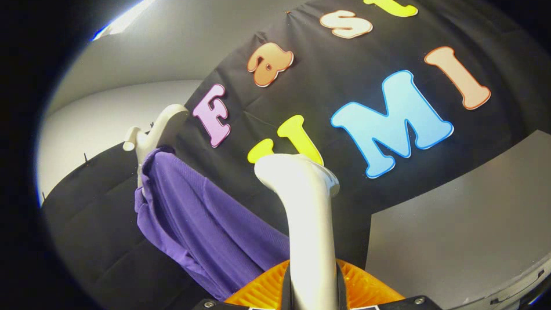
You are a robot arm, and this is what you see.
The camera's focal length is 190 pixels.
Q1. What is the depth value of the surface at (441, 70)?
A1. 38.9cm

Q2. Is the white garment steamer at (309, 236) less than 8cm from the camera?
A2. no

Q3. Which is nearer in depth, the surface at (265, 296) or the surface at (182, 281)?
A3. the surface at (265, 296)

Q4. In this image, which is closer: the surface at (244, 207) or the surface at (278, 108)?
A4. the surface at (244, 207)

